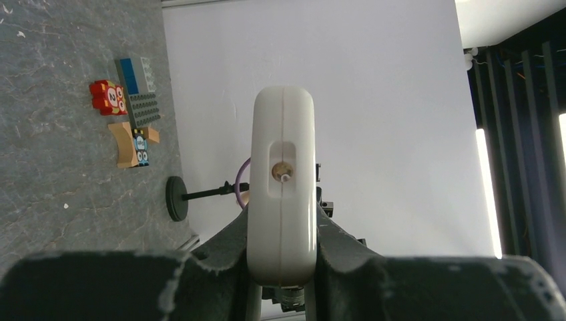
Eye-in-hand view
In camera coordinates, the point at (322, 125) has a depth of 90.8 centimetres.
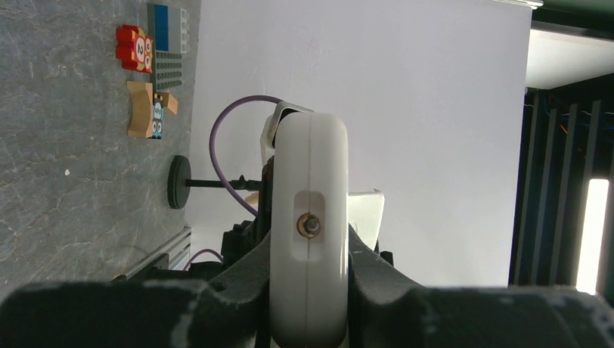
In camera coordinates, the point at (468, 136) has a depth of 92.6 centimetres.
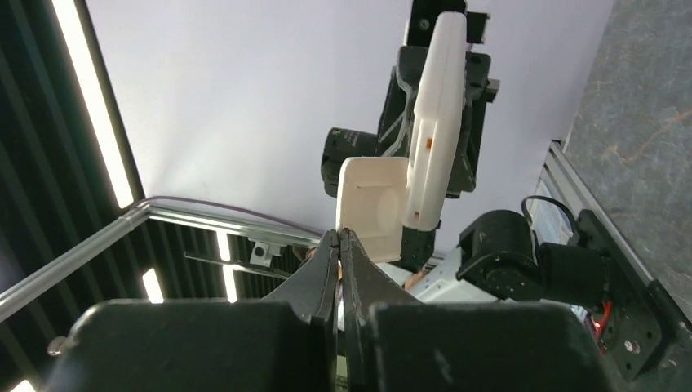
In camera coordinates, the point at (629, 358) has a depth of 30.6 centimetres.
